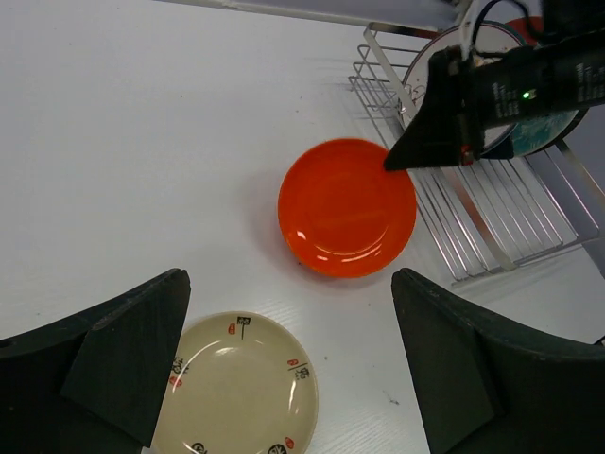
Depth check: is pixel x=77, y=92 in front of pixel x=360, y=88 from the camera's point of view?
[1] Yes [2] No
1
Estimate the true distance between pixel x=360, y=88 and pixel x=503, y=122.
[1] 36.1 cm [2] 54.7 cm
1
Which of pixel x=145, y=143 and pixel x=282, y=68 is at the front, depth-wise?
[1] pixel x=145, y=143 [2] pixel x=282, y=68
1
Roughly how far is pixel x=145, y=143 from pixel x=307, y=337 in the actual scene?
[1] 28.4 cm [2] 19.4 cm
1
